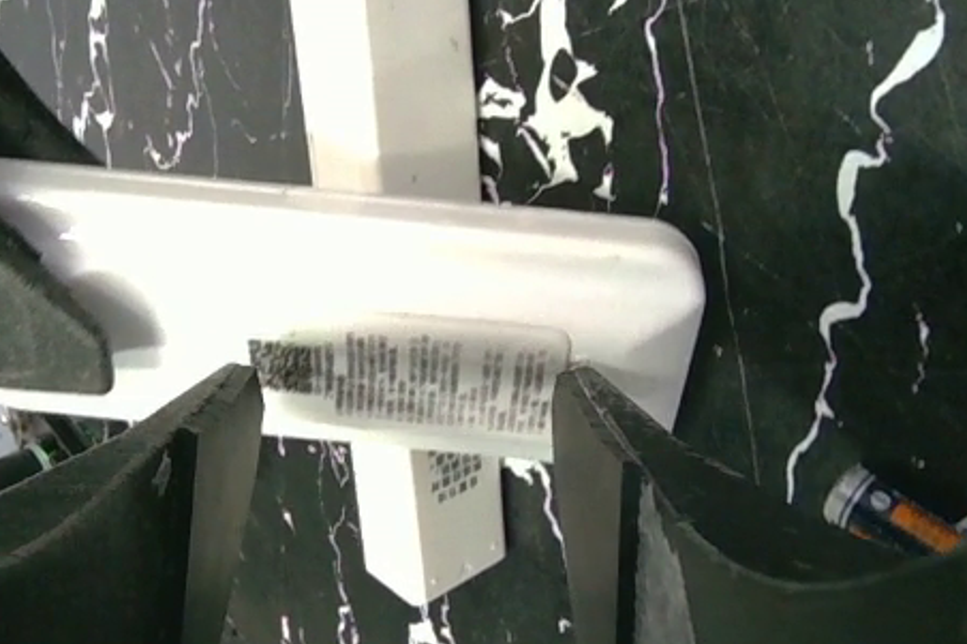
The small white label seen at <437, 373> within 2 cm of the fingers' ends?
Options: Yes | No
Yes
